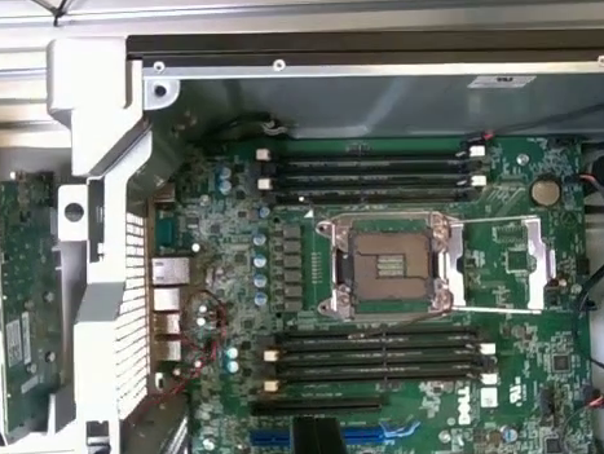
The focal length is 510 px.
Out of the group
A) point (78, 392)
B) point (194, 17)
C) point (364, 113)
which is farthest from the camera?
point (194, 17)

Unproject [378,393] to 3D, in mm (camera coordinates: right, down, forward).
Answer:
(54, 118, 357)

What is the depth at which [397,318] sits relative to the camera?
361 mm

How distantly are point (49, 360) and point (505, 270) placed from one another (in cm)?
32.0

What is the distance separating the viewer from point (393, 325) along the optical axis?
360mm

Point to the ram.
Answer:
[22, 303]

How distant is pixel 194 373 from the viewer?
0.348 m

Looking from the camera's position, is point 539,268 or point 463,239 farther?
point 463,239

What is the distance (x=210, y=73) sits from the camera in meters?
0.212

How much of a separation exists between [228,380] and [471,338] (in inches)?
6.80

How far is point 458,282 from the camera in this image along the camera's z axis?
1.157 ft

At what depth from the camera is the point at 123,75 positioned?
0.682 feet

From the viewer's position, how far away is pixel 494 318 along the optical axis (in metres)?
0.366

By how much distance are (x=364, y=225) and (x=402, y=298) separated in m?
0.058

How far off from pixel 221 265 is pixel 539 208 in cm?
23.2

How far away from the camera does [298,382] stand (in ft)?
1.155

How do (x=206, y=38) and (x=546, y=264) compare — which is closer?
(x=206, y=38)

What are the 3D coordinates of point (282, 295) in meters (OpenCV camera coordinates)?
(-0.014, 0.048, 0.357)
